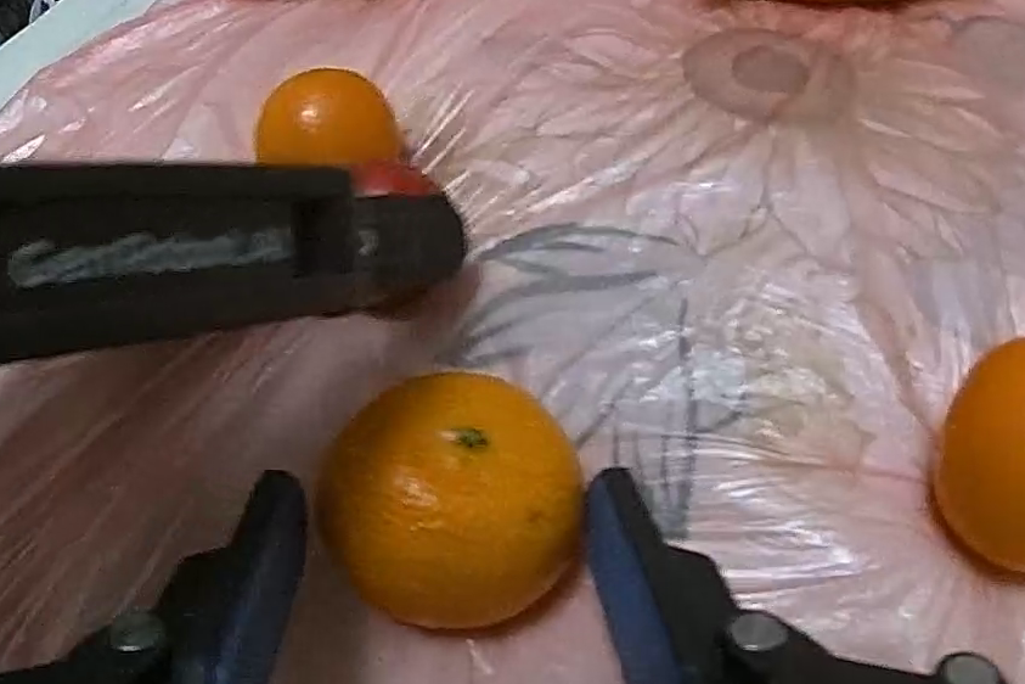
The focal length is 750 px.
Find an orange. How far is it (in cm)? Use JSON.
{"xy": [449, 489], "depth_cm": 10.6}
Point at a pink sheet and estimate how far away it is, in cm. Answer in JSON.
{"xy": [753, 231], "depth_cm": 15.1}
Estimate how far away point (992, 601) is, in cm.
9.0
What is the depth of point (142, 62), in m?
0.285
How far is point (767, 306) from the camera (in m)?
0.138
